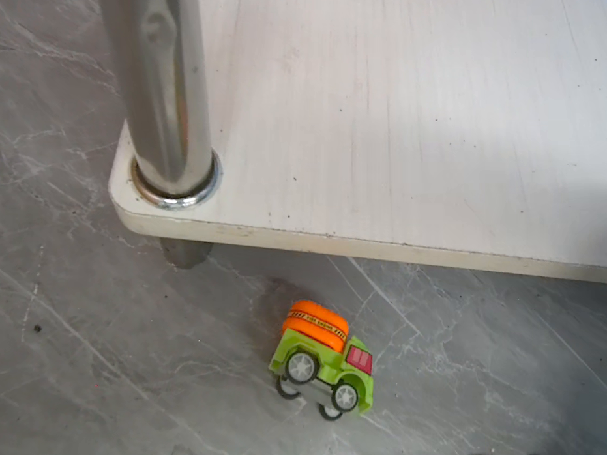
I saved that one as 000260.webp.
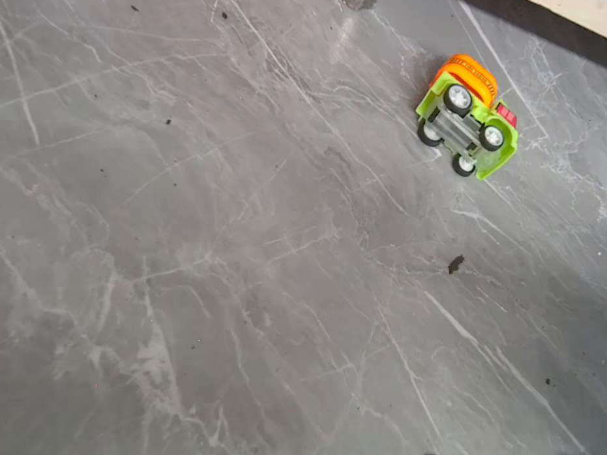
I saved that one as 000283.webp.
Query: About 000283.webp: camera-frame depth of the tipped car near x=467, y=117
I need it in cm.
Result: Somewhere near 19.7 centimetres.
